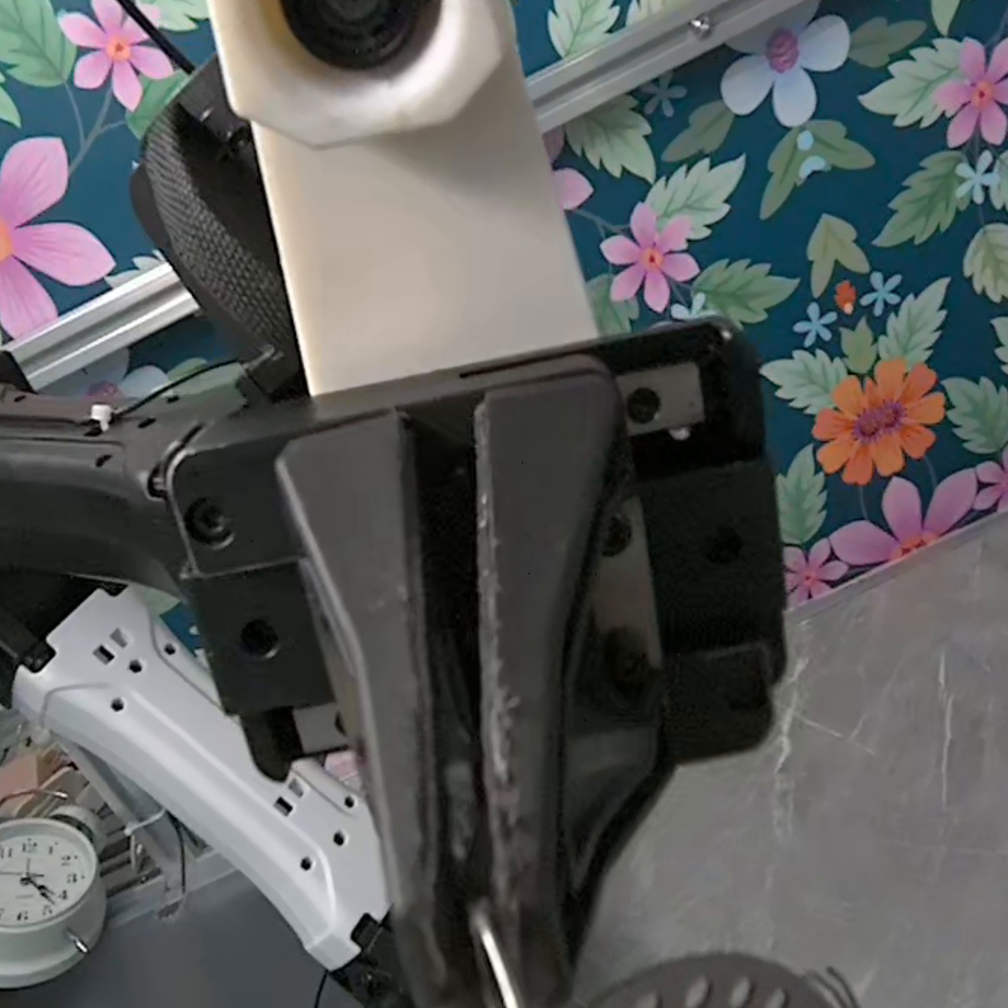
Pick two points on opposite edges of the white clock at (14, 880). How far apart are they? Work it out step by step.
Physical size ≈ 11.9 cm
Opposite edges: (4, 819), (33, 982)
Size in pixels = √((33 − 4)² + (982 − 819)²) = 166 px
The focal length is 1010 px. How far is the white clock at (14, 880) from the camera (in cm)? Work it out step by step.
Distance = focal length × physical size / size in pixels = 1010 × 11.9 / 166 = 72.4 cm
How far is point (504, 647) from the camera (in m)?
0.121
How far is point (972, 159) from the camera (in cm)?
71.8
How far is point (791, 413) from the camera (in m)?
0.783
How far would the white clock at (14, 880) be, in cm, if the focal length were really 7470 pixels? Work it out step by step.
Distance = focal length × physical size / size in pixels = 7470 × 11.9 / 166 = 535.5 cm
